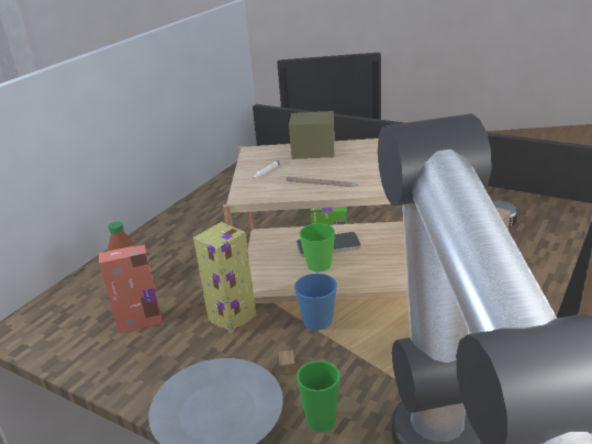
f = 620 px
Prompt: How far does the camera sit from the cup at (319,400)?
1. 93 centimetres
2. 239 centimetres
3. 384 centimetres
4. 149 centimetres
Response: 1

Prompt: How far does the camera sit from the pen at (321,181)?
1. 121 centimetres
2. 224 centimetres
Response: 1

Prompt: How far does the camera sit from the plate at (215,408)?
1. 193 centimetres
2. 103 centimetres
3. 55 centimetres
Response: 2

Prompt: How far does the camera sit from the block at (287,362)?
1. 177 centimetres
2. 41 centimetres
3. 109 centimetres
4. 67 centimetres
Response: 3

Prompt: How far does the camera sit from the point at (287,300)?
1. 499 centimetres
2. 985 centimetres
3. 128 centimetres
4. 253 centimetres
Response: 3

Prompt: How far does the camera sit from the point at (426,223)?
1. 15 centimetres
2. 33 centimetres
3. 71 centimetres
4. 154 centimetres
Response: 3

